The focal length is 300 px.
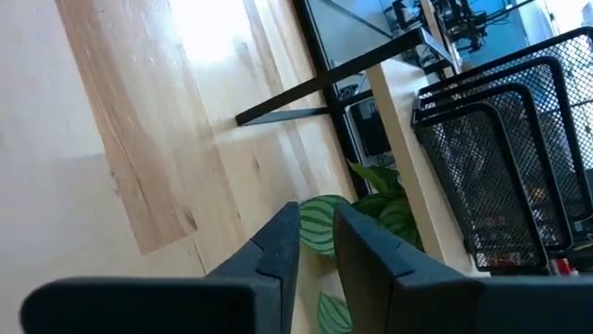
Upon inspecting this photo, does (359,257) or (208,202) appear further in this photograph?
(208,202)

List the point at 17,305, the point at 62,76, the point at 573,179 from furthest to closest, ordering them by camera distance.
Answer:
1. the point at 573,179
2. the point at 62,76
3. the point at 17,305

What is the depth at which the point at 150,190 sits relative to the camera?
8.34 inches

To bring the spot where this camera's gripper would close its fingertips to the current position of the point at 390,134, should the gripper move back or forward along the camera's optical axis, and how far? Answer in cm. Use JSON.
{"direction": "forward", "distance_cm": 11.5}

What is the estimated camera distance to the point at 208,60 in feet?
0.952

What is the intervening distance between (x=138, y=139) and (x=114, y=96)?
33 mm

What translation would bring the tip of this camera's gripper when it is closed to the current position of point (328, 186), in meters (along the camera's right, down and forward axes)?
(0.035, 0.009, 0.300)

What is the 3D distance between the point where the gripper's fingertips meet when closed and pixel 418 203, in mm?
142

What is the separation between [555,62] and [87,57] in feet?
1.133

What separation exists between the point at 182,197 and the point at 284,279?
0.189 metres

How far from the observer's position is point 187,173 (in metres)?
0.240

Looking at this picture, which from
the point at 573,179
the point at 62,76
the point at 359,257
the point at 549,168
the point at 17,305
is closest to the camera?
the point at 359,257

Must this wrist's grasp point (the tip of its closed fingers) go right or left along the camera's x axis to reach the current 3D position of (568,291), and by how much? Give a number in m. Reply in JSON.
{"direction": "right", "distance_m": 0.021}

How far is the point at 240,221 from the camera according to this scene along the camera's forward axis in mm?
270

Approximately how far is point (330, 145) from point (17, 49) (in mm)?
346

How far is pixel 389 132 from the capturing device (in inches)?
8.84

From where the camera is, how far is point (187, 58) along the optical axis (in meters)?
0.270

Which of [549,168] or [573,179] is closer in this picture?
[549,168]

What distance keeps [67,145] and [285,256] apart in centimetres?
17.7

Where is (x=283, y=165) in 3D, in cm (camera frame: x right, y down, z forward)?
(-1.3, -0.1, 34.2)

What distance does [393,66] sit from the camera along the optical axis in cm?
24.8

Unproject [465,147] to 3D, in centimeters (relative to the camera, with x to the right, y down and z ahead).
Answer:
(13.7, -1.5, 24.2)

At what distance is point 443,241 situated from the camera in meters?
0.234

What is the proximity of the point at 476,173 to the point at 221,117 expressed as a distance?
9.00 inches

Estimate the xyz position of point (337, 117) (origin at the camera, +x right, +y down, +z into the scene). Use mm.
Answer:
(66, -75, 466)

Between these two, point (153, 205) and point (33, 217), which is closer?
point (33, 217)

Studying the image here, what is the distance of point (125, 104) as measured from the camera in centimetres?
21.3
